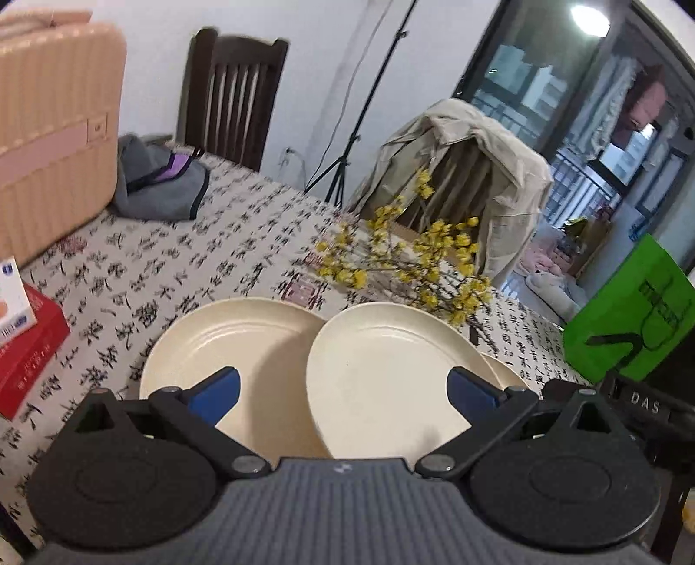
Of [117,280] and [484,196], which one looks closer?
[117,280]

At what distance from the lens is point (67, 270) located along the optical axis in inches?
10.04

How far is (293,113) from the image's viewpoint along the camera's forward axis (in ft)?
4.099

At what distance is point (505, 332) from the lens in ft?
1.569

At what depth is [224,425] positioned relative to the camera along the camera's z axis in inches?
9.07

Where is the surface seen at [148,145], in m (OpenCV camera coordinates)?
(-0.346, -0.255, 0.457)

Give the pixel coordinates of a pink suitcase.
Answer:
(52, 131)

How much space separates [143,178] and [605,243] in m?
4.295

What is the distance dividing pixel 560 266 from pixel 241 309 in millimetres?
3907

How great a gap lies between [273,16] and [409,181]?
71.0 centimetres

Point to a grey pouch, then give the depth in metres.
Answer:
(160, 182), 0.392 metres

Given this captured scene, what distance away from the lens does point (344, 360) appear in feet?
0.886

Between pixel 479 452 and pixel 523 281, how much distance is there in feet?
9.887

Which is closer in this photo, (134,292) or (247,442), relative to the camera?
(247,442)

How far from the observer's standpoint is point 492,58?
1323 millimetres

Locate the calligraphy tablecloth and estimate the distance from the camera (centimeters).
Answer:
(182, 257), 34.1 centimeters

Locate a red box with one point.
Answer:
(26, 347)

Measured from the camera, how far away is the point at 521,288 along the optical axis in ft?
8.301

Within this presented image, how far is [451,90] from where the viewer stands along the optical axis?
143.5 centimetres

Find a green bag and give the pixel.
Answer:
(625, 312)

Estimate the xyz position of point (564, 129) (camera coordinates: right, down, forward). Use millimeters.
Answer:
(1281, -936, 1402)

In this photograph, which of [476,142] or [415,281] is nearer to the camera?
[415,281]
